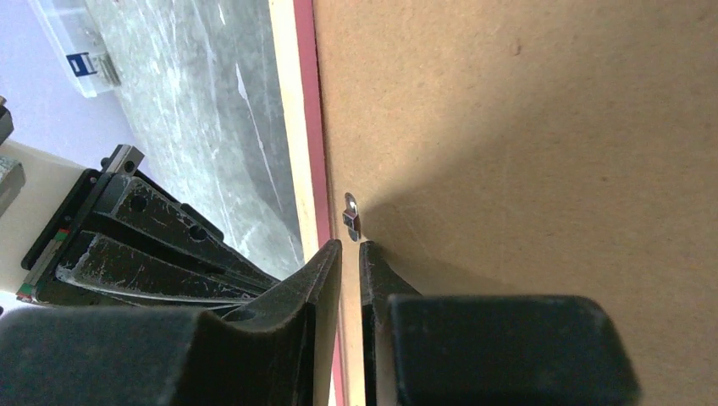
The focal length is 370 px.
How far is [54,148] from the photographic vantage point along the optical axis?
0.567 metres

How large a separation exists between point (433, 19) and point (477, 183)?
0.040 m

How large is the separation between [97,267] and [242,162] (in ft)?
0.413

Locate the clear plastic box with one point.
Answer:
(61,30)

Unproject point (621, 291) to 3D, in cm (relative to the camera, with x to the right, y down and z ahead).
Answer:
(5.3, 1.9, 7.6)

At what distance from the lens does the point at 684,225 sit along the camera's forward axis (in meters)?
0.063

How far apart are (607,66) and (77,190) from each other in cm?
20.0

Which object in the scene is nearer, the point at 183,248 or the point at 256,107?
the point at 183,248

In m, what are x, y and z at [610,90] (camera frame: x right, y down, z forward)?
(0.042, -0.019, 0.062)

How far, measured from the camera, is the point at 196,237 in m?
0.190

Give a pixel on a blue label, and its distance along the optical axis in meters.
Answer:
(79, 63), 0.460 meters

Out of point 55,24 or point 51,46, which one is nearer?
point 55,24

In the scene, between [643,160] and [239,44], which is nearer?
[643,160]

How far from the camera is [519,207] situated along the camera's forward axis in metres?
0.086

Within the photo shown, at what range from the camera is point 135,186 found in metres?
0.168

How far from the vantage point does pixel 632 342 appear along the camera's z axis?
0.258 ft

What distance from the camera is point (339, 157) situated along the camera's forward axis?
0.141 meters

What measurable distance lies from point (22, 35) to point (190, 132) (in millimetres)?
411

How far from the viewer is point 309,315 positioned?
0.076m
